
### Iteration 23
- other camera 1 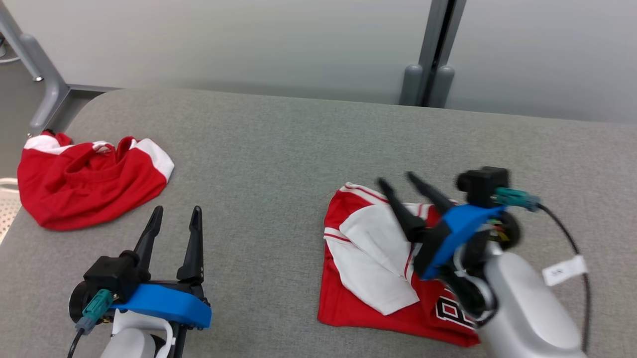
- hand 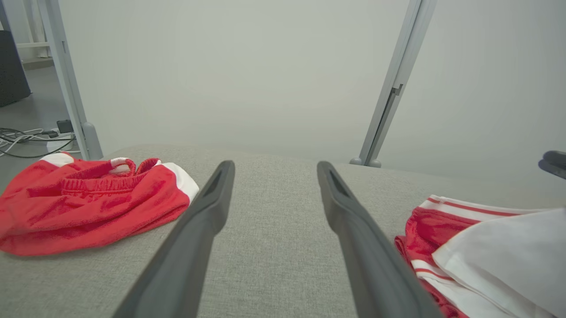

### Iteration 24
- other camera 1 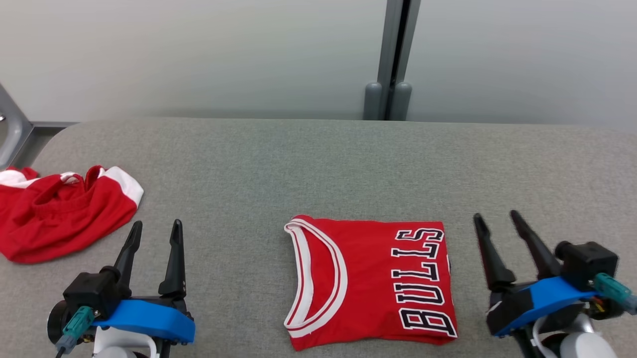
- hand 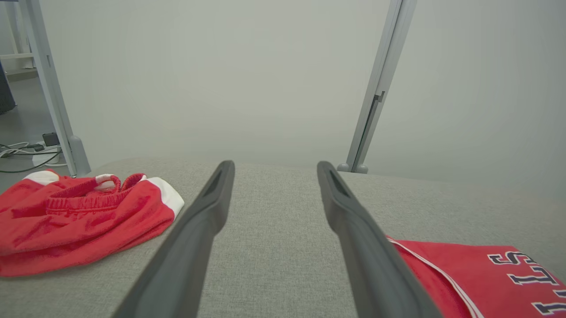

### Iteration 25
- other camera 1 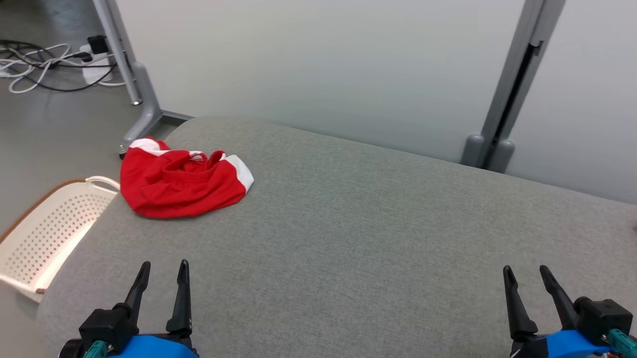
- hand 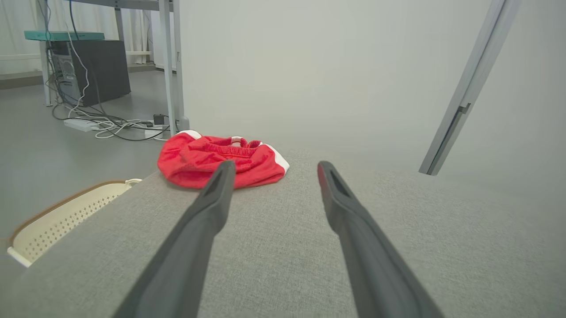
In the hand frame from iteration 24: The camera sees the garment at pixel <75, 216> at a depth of 23.8 cm.
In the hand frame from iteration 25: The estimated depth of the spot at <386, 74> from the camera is 67.1 cm.
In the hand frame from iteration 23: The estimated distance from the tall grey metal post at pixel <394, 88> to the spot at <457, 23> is 22.1 cm.
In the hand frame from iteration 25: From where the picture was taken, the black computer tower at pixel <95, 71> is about 158.3 cm away.
